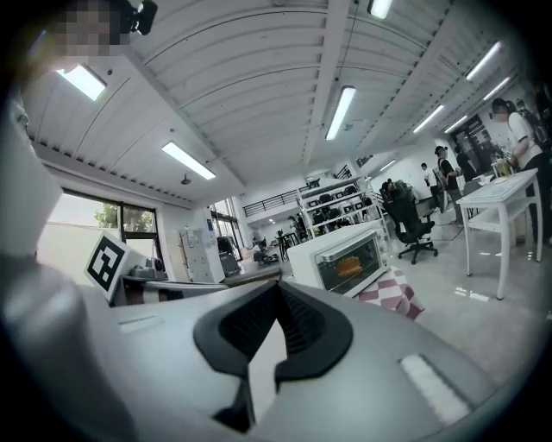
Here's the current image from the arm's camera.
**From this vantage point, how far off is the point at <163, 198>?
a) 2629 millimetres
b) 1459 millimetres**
a) 2629 millimetres

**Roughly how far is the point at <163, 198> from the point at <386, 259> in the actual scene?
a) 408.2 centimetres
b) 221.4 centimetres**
a) 408.2 centimetres

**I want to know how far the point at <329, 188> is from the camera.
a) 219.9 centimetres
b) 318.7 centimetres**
b) 318.7 centimetres

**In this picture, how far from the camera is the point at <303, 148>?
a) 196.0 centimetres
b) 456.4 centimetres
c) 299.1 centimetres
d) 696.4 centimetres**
c) 299.1 centimetres

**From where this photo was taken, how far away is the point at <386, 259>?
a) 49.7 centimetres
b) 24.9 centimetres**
a) 49.7 centimetres

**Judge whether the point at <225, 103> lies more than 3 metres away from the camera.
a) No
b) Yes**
a) No

